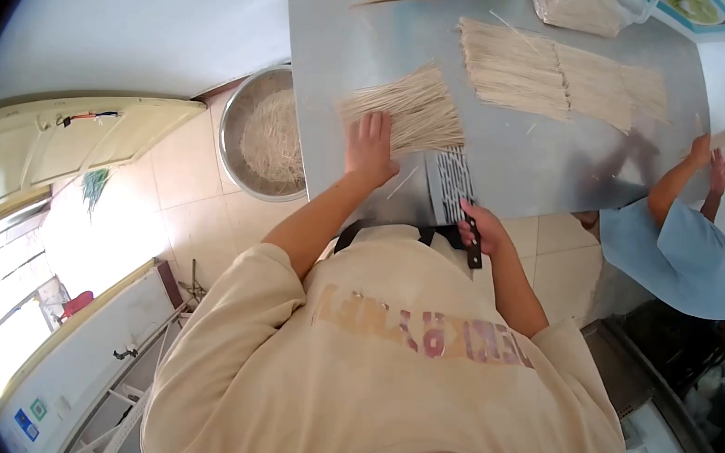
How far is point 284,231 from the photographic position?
15.93 inches

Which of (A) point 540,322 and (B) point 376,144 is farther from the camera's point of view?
(B) point 376,144

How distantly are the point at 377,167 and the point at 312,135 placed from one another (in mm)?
192

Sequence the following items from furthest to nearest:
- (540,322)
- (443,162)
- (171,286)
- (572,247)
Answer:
(171,286) → (572,247) → (443,162) → (540,322)

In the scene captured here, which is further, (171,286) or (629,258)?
(171,286)

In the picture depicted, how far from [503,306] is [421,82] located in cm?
49.5

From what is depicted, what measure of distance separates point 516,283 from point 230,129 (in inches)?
61.03

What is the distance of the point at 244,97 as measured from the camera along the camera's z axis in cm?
140.5

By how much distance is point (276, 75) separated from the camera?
4.628 ft

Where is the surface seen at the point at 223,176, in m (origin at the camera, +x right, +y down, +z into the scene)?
(-0.812, -0.290, 1.489)

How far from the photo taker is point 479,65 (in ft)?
1.699

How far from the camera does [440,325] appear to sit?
11.16 inches

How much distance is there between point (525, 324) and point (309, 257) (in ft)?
1.297

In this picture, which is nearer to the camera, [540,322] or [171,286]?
[540,322]

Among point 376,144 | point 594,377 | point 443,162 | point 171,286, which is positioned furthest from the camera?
point 171,286

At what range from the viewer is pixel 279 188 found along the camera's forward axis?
1466 mm

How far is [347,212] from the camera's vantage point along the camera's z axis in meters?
0.482

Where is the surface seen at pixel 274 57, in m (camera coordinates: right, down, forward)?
(-0.449, -0.823, 1.162)

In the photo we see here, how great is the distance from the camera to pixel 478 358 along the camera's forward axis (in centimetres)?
24.2

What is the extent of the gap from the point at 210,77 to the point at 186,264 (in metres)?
1.179

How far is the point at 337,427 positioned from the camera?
6.20 inches

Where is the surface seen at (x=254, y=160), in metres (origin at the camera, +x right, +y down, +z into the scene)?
(-0.561, -0.340, 1.357)

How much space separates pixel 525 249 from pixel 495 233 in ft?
3.859
